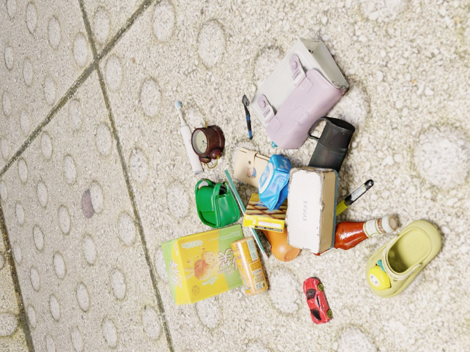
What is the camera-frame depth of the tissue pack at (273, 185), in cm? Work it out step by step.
Edges: (278, 154), (269, 209)
True span across the view ~ 12.5 cm
Span in pixels = sqrt((278 - 269)**2 + (209 - 154)**2) = 56 px
Focal length ~ 480 px
Distance = focal length * true span / span in pixels = 480 * 12.5 / 56 = 107.1 cm
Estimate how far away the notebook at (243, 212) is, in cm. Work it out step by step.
Edges: (224, 169), (266, 258)
True span across the view ~ 23.6 cm
Span in pixels = sqrt((266 - 224)**2 + (258 - 169)**2) = 98 px
Distance = focal length * true span / span in pixels = 480 * 23.6 / 98 = 115.6 cm
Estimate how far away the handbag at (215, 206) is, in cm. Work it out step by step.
Edges: (219, 182), (219, 228)
True span across the view ~ 11.5 cm
Span in pixels = 228 - 182 = 46 px
Distance = focal length * true span / span in pixels = 480 * 11.5 / 46 = 120.0 cm
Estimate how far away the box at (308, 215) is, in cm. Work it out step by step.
Edges: (319, 168), (314, 253)
True span across the view ~ 17.3 cm
Span in pixels = sqrt((319 - 314)**2 + (253 - 168)**2) = 85 px
Distance = focal length * true span / span in pixels = 480 * 17.3 / 85 = 97.7 cm
